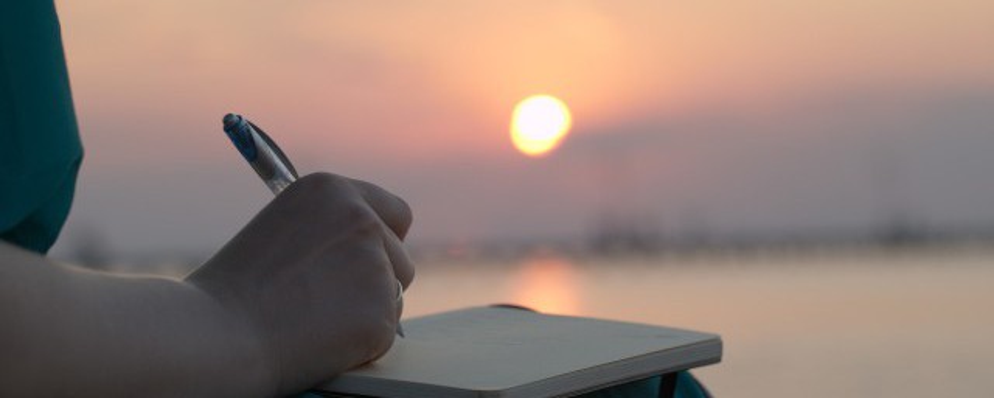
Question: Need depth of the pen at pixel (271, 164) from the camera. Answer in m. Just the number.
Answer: 1.006

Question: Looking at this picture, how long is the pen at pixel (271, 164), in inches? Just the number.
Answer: 5.2

